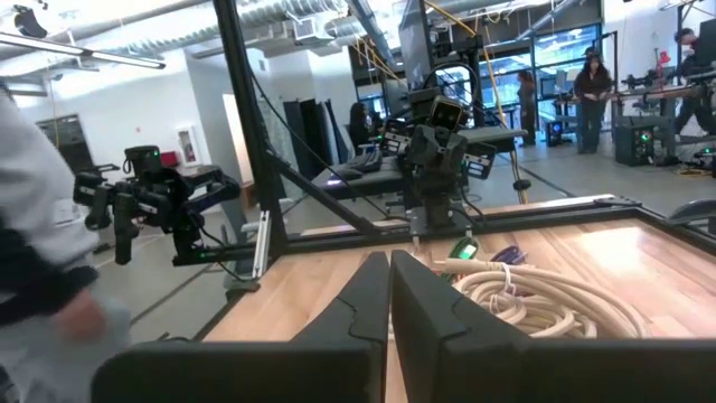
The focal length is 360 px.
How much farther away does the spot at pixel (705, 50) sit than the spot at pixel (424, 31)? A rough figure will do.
9 ft
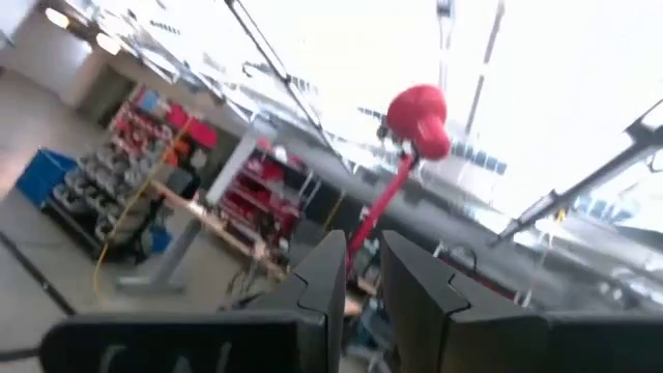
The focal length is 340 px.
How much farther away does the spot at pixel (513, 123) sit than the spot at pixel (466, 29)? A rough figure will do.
2 ft
